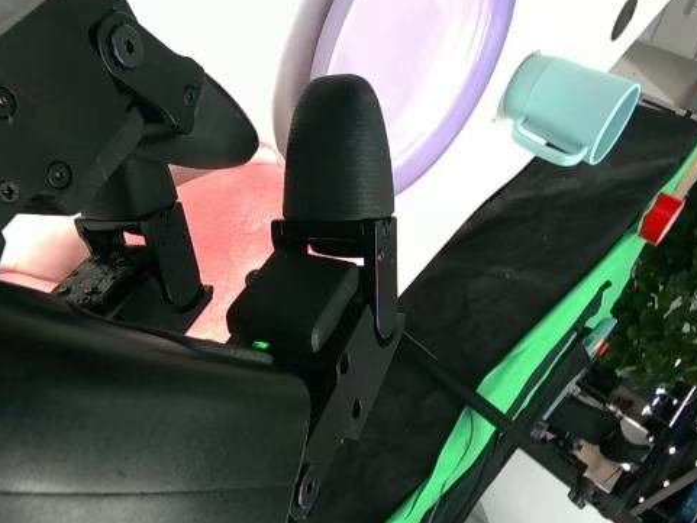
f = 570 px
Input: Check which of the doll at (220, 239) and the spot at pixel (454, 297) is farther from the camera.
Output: spot at pixel (454, 297)
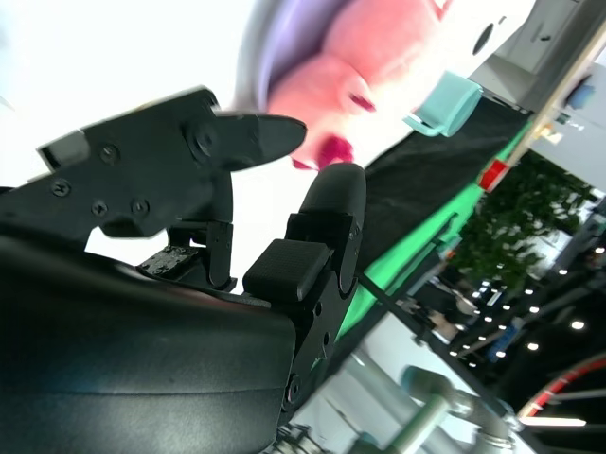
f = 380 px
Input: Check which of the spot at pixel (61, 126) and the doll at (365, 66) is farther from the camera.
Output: doll at (365, 66)
